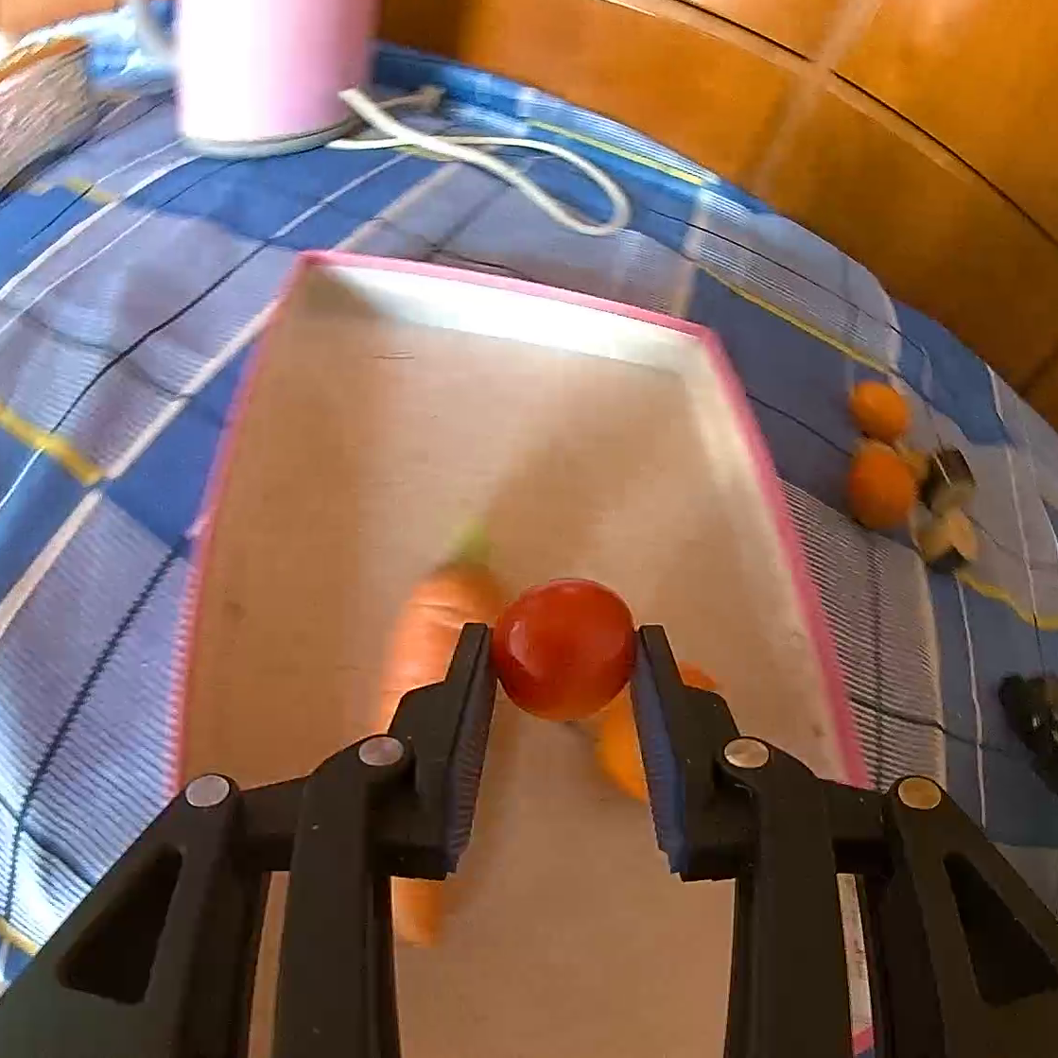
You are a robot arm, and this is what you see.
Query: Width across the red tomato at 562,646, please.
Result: Approximately 2.8 centimetres.
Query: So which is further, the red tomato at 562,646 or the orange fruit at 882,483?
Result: The orange fruit, I'd say.
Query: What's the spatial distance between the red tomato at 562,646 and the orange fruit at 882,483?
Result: Close to 21.8 centimetres.
